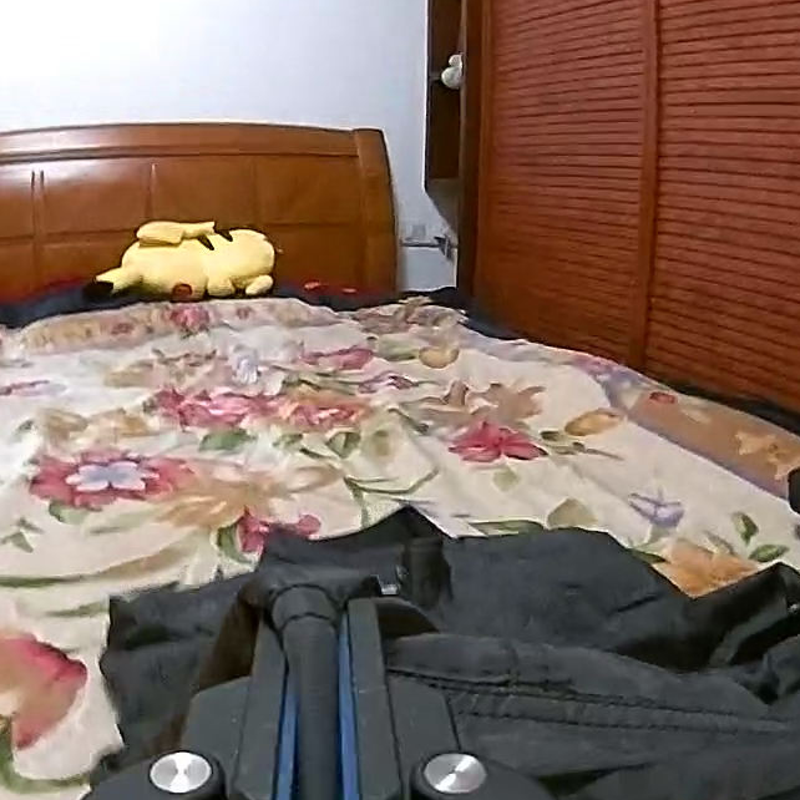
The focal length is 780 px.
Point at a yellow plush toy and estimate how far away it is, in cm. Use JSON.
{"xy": [195, 259], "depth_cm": 176.5}
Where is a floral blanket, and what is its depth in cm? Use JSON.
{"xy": [140, 470], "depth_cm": 87.0}
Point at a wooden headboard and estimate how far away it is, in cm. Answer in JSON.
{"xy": [140, 195], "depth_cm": 184.6}
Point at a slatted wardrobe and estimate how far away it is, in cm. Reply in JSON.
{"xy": [737, 72], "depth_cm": 104.5}
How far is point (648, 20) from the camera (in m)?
1.21
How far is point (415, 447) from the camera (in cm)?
96.8
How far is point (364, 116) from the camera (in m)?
2.06
